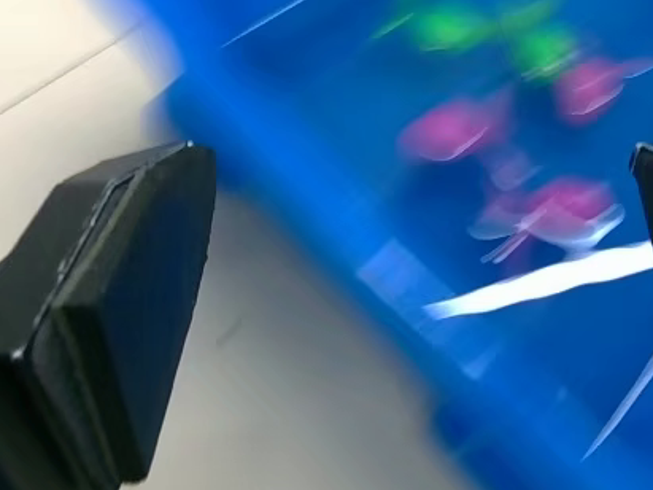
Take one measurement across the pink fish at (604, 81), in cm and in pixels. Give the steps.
True size ≈ 1.8 cm
Opposite edges: (585, 58), (617, 96)
Apparent size = √((617 − 585)² + (96 − 58)²) = 50 px
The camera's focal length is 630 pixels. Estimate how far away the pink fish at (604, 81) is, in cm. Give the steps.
Distance = focal length × true size ÷ apparent size = 630 × 1.8 ÷ 50 = 22.7 cm
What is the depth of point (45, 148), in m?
0.22
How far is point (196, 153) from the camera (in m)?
0.09
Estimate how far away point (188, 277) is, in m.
0.09
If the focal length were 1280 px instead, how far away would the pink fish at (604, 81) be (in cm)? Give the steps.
Distance = focal length × true size ÷ apparent size = 1280 × 1.8 ÷ 50 = 46.1 cm
